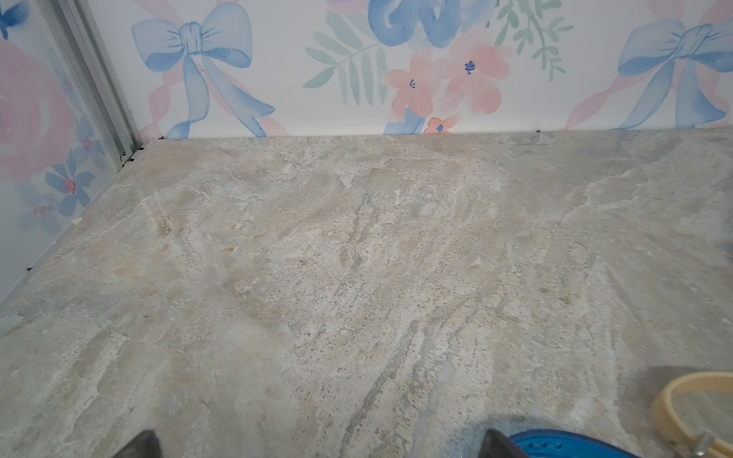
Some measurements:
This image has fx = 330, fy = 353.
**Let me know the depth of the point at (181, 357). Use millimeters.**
Approximately 189 mm.

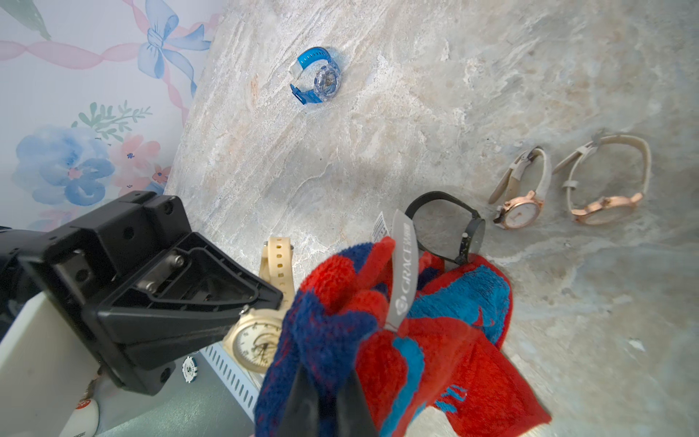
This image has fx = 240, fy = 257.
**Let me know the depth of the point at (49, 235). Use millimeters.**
Approximately 113 mm.

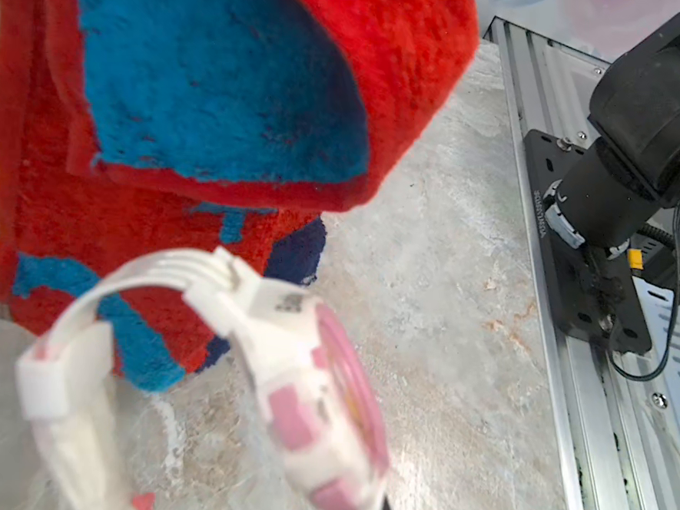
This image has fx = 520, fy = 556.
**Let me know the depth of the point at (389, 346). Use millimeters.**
Approximately 293 mm.

